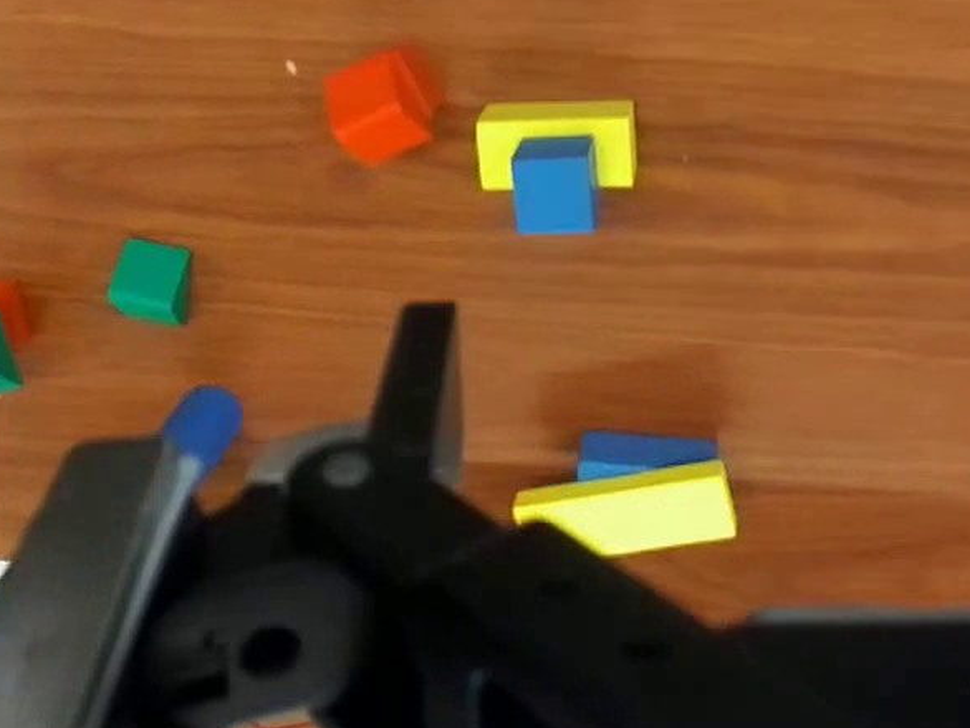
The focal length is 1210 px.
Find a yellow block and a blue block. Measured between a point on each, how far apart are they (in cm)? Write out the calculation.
Yellow block: pixel (657, 508), depth ≈ 50.1 cm
Blue block: pixel (555, 161), depth ≈ 44.3 cm
Difference across the image ≈ 14.7 cm
Depth difference = 50.1 - 44.3 = 5.8 cm
Total distance = √(difference across the image² + depth difference²) = √(14.7² + 5.8²) = 15.8 cm
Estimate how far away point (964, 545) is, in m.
0.54
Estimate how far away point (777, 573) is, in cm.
56.0
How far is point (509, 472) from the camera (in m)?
0.56
